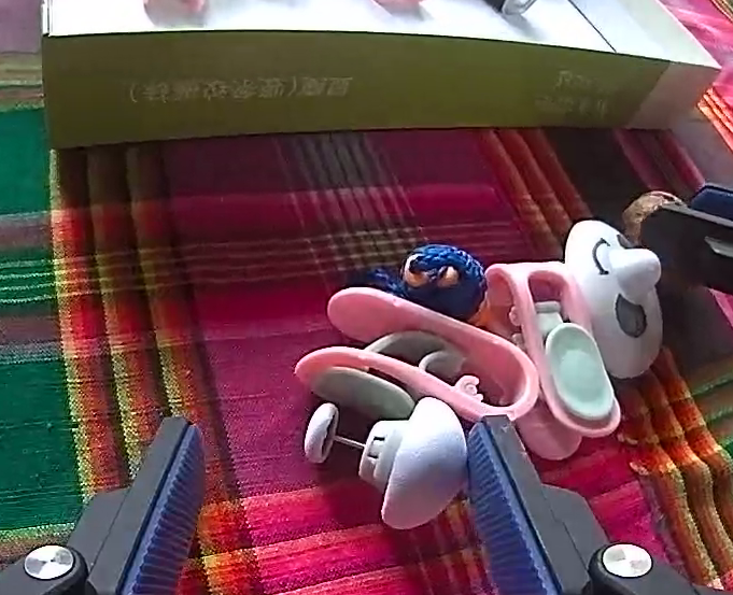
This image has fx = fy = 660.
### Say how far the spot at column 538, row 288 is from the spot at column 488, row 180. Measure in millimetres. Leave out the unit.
55

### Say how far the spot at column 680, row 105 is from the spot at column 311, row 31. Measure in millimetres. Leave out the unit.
165

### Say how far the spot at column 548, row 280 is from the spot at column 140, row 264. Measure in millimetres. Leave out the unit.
97

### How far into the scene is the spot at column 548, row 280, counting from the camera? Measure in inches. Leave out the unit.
6.1

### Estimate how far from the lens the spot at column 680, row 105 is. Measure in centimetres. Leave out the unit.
23.8

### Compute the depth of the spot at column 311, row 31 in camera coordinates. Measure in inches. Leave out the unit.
6.0

